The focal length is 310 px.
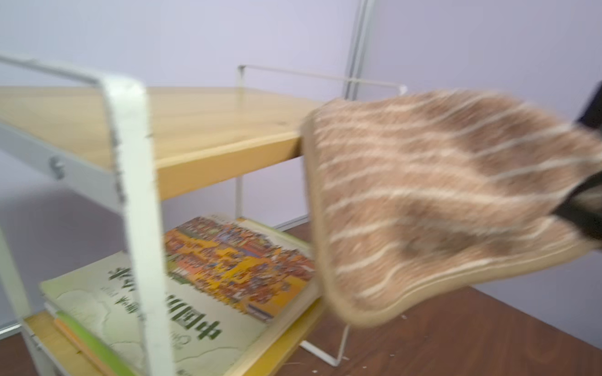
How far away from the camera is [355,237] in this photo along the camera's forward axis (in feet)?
0.56

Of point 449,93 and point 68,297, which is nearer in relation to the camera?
point 449,93

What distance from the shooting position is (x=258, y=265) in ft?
1.03

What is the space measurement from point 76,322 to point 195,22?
17.75 inches

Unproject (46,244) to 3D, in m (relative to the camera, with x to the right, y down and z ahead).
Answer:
(-0.375, 0.078, 0.418)

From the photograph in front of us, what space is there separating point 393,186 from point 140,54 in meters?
0.45

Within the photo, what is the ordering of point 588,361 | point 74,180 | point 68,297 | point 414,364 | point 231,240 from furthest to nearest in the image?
point 588,361, point 414,364, point 231,240, point 68,297, point 74,180

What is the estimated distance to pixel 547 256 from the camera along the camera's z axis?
6.87 inches

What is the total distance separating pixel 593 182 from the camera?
6.81 inches

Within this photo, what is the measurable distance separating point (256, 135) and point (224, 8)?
0.46m

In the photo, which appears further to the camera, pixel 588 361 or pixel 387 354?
pixel 588 361

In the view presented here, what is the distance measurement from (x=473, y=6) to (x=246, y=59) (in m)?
0.47

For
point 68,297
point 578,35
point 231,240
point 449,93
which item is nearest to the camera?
point 449,93

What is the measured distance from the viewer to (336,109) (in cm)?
21.1

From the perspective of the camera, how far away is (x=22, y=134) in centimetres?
12.1

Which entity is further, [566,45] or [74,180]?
[566,45]

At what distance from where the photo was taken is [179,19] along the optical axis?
495 mm

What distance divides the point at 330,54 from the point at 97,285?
2.225 feet

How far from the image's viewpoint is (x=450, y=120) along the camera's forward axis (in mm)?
199

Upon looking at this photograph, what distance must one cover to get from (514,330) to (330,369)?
0.36 meters

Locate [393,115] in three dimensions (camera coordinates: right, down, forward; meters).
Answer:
(0.059, -0.043, 0.213)

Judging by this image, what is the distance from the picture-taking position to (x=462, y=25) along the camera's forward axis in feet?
2.29

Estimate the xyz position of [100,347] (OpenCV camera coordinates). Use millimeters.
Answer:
(-153, 114, 214)
